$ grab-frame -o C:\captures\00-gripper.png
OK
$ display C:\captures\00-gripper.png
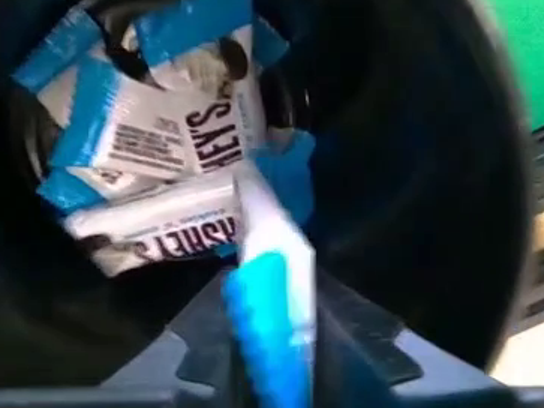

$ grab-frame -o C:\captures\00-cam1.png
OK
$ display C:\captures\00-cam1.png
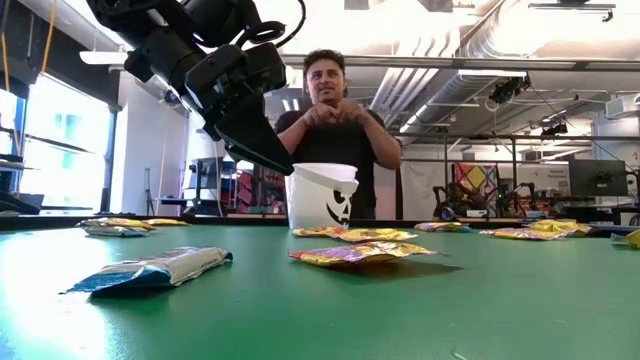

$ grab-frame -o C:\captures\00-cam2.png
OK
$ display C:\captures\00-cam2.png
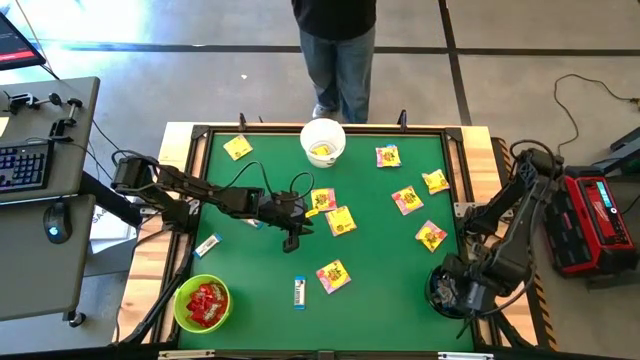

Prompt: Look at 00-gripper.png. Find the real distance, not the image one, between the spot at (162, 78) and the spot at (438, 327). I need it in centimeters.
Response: 9.6 cm

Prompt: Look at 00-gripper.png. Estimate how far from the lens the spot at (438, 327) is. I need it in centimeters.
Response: 10.7 cm

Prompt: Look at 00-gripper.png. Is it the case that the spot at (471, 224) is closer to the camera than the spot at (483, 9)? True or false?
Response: false

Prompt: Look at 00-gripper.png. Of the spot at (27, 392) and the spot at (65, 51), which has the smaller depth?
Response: the spot at (27, 392)

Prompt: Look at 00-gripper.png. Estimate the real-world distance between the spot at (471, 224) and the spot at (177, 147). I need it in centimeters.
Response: 8.8 cm

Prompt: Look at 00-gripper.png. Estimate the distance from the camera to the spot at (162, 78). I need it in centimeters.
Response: 13.7 cm

